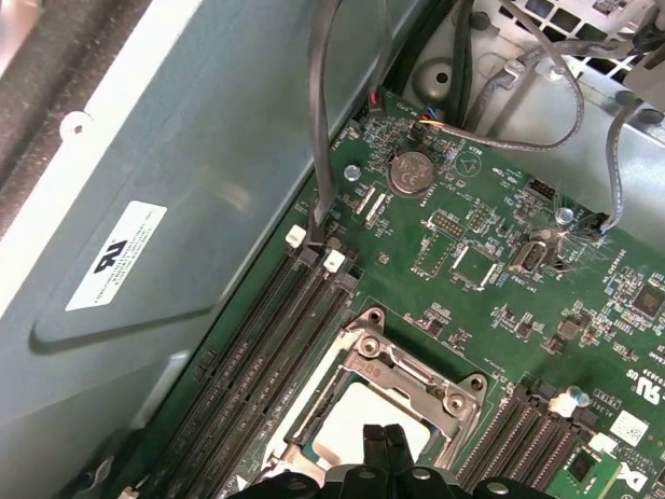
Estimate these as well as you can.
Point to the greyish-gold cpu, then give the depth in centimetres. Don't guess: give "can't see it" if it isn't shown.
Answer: (348, 432), 19 centimetres
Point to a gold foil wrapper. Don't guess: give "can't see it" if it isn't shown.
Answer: can't see it
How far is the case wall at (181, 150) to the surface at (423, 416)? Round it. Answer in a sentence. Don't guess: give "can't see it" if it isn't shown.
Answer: Measured point to point, the case wall at (181, 150) and the surface at (423, 416) are 15 centimetres apart.
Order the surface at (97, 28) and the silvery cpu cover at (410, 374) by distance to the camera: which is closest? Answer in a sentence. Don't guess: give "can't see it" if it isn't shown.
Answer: Measured from the camera, the closer of the surface at (97, 28) and the silvery cpu cover at (410, 374) is the surface at (97, 28).
